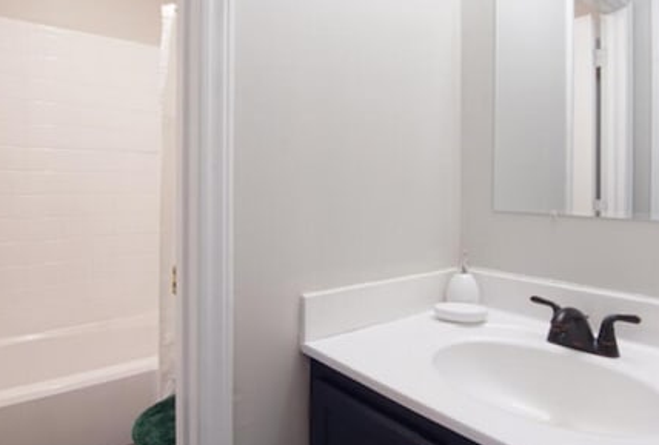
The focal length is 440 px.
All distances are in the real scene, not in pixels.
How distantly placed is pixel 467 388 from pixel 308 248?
1.62 ft

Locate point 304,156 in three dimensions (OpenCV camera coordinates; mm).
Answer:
(-59, -160, 1040)

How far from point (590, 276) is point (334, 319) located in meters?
0.66

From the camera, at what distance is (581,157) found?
44.0 inches

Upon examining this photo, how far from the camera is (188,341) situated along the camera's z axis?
3.19ft

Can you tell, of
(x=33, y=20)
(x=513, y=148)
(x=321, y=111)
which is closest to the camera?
(x=321, y=111)

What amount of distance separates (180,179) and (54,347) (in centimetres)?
181

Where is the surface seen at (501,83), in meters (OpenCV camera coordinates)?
(0.52, -0.42, 1.26)

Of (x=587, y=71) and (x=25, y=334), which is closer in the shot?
(x=587, y=71)

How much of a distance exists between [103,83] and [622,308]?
8.31 feet

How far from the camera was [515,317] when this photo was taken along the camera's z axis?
1228 mm

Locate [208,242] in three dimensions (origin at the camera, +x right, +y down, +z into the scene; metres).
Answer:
(-0.25, 0.04, 0.93)

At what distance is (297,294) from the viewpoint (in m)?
1.06

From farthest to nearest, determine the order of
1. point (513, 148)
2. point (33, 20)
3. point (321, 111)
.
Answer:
1. point (33, 20)
2. point (513, 148)
3. point (321, 111)

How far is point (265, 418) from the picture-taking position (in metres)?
1.04

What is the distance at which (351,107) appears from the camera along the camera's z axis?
1.11m

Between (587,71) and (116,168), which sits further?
(116,168)

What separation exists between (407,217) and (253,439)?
68 cm

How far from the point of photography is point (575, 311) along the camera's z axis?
3.33ft

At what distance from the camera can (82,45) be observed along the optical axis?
230cm

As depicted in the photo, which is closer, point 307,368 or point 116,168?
point 307,368

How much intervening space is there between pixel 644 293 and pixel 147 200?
2384mm

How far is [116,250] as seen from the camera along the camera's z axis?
8.13 feet
